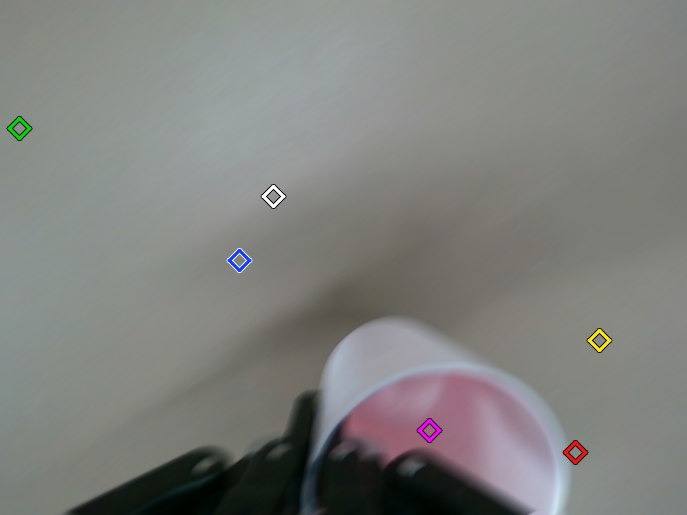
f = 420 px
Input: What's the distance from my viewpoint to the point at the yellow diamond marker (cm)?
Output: 31.5 centimetres
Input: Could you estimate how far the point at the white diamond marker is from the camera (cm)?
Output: 27.0 centimetres
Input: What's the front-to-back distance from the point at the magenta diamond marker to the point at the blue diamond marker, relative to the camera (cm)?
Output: 8.1 centimetres
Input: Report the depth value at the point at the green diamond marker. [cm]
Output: 24.8 centimetres
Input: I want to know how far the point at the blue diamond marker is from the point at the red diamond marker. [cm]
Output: 30.9 centimetres
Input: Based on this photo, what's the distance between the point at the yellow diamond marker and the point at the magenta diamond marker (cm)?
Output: 19.5 centimetres
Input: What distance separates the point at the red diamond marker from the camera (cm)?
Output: 33.8 centimetres
